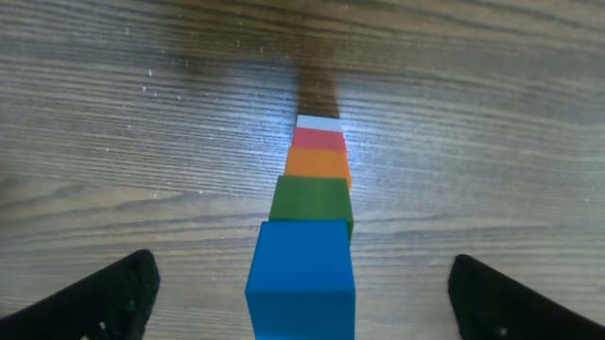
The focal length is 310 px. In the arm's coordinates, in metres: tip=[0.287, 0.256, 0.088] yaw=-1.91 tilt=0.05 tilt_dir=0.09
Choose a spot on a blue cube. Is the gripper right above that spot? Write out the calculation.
Blue cube: pixel (302, 275)
Spot straight below the gripper: (302, 268)
Error right in the picture ≈ 0.001 m
Error up in the picture ≈ 0.012 m (as if seen from straight overhead; perspective puts the point's pixel below the landing spot)
Picture right, in the arm's axes = (cos(yaw), sin(yaw)) = (cos(-1.91), sin(-1.91)) = (-0.333, -0.943)
Picture up, in the arm's axes = (-sin(yaw), cos(yaw)) = (0.943, -0.333)
Move = error right × picture right + error up × picture up = 0.001 × (-0.333, -0.943) + 0.012 × (0.943, -0.333) = (0.011, -0.005) m
Target = tip + move = (0.287, 0.256) + (0.011, -0.005) = (0.298, 0.251) m
Length of the move = √(0.011² + (-0.005)²) = 0.012 m
Lined up (within 0.02 m)? 0.012 < 0.02, so yes
